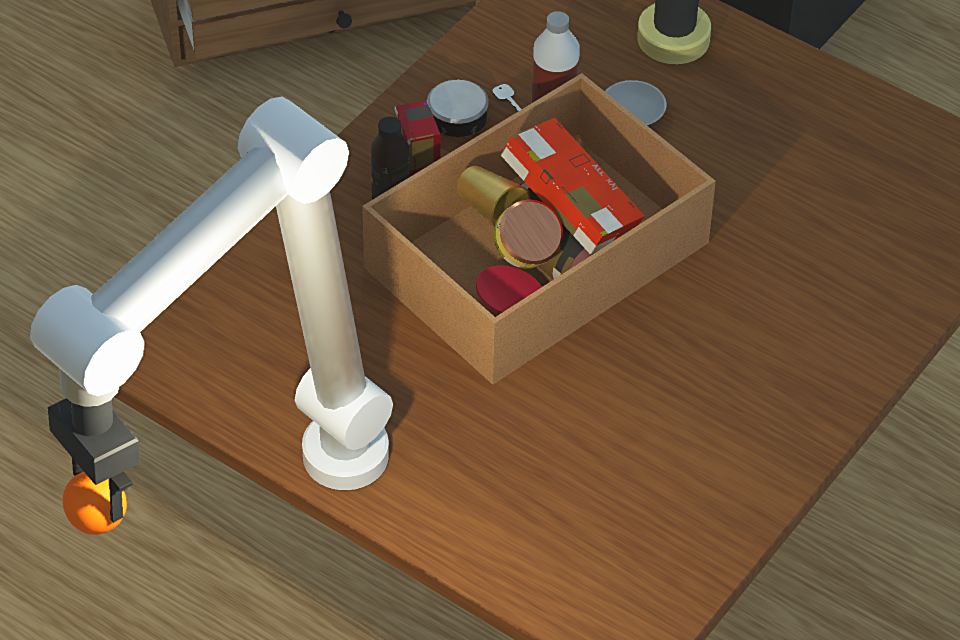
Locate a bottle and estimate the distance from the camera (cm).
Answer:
(388,157), 373.4 cm

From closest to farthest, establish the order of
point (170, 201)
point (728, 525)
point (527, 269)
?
1. point (728, 525)
2. point (527, 269)
3. point (170, 201)

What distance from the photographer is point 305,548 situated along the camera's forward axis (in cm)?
437.3

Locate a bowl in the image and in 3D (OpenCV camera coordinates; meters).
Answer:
(639, 99), at (0.222, -0.307, 3.951)

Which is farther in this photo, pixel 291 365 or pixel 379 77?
pixel 379 77

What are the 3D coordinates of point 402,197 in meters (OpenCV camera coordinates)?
(-0.101, -0.159, 3.692)

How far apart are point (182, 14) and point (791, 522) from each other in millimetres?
1903

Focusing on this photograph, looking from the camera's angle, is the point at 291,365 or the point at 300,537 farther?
the point at 300,537

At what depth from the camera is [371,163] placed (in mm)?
3767

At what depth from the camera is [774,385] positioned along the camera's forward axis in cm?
362.5

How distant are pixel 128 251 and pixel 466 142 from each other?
1049 mm

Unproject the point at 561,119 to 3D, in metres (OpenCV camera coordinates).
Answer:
(0.110, -0.271, 3.841)

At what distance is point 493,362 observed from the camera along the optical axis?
358.5cm

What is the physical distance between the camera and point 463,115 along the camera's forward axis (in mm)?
3883

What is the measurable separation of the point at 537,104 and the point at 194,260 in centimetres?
90.2

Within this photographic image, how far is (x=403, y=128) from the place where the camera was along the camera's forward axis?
3.789m

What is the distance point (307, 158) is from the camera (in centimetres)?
300.6

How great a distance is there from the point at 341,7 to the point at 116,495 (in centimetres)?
196.8

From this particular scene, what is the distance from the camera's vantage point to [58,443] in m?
4.500
